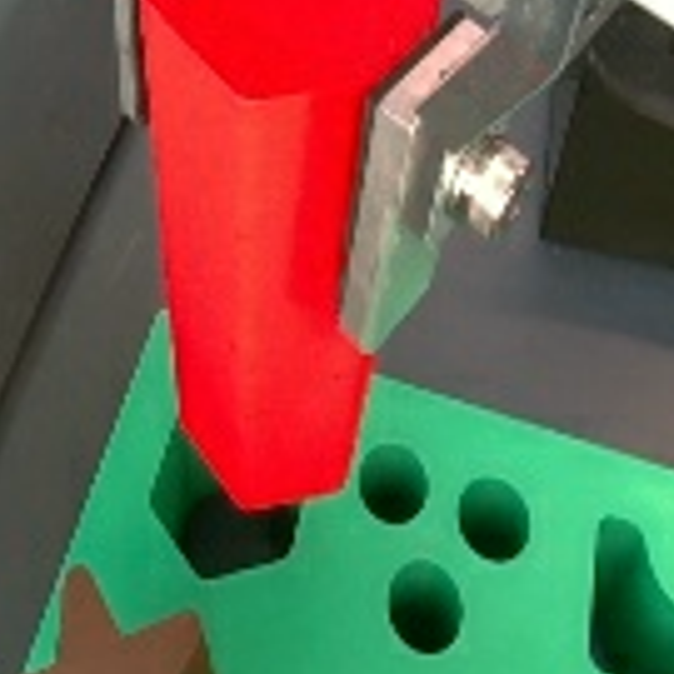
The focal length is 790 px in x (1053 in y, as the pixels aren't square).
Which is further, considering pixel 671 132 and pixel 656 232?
pixel 656 232

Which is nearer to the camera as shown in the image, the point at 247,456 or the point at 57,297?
the point at 247,456

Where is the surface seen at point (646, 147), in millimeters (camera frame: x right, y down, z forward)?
(120, -56, 328)

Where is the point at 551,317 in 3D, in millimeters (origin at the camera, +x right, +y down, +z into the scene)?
(90, -6, 352)

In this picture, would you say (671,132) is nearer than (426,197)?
No

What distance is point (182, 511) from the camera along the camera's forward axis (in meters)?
0.288

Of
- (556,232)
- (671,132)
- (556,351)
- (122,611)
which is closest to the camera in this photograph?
(122,611)

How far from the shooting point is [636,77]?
405 millimetres

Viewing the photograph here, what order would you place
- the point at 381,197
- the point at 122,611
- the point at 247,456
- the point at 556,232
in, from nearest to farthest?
the point at 381,197, the point at 247,456, the point at 122,611, the point at 556,232

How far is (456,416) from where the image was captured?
26.9cm

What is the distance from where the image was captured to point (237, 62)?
4.58 inches

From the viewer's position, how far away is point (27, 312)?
0.331 meters

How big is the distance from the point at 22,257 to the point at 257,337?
228 mm

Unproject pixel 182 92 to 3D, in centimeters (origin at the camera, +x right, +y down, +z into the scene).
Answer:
(-2.5, -3.0, 12.5)

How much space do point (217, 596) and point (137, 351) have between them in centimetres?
12.4

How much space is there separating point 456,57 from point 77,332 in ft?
0.857

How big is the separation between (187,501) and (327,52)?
0.649 ft

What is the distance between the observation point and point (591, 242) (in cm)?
36.6

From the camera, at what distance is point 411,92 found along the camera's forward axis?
112 millimetres

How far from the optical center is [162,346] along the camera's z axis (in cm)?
27.7

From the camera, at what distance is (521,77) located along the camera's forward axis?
0.118 m

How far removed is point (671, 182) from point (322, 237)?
0.246m

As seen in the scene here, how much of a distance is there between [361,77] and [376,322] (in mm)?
32
